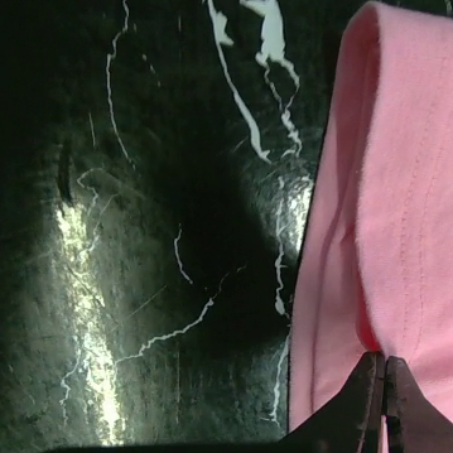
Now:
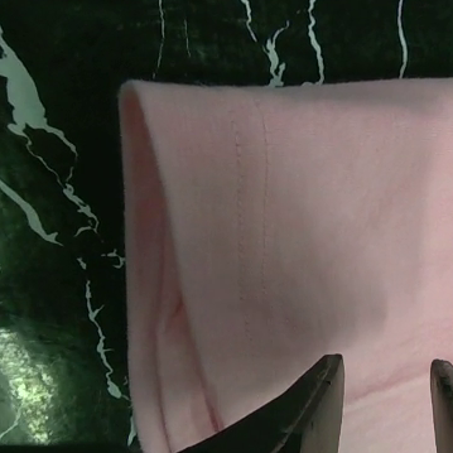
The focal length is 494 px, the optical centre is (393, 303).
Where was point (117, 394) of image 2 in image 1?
[282, 311]
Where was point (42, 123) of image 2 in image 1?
[280, 55]
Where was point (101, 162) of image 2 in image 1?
[315, 95]
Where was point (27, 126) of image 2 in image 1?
[269, 57]
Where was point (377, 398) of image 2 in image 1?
out of view
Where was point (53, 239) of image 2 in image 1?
[265, 156]
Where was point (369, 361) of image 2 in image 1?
out of view
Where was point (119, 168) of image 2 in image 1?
[326, 103]
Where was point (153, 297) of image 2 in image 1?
[329, 224]
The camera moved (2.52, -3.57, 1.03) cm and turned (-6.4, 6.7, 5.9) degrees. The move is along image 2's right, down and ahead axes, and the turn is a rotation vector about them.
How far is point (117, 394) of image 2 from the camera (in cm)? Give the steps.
Same point in image 1: (282, 311)
Lens distortion: small
With the camera's turn undone = (282, 311) rotated by (6.4, -6.7, -5.9) degrees = (218, 270)
Shift in y = 270 - 394 = -124 px
Pixels from centre = 270 - 303 = -33 px
Depth = (focal length * move down - pixels from centre * move ahead) / shift = (494 * (-3.57) - (-33) * 1.03) / (-124) = (-1763.58 - (-33.99)) / (-124) = -1729.59 / (-124) = 13.9 cm
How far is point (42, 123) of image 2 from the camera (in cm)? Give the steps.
Same point in image 1: (280, 55)
Lens distortion: too large to triangulate
Depth by eye ~ 10.7 cm
